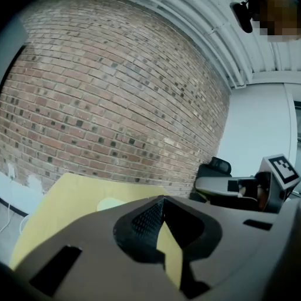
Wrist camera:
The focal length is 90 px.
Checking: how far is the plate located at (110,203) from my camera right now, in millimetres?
320 millimetres.
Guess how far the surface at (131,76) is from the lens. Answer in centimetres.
57.9 centimetres.
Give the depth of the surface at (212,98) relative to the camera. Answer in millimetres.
972 millimetres.
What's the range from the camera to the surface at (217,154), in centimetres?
124.6 centimetres.
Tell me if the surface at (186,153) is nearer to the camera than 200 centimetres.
Yes.
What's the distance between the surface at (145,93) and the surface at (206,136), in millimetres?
942 millimetres.
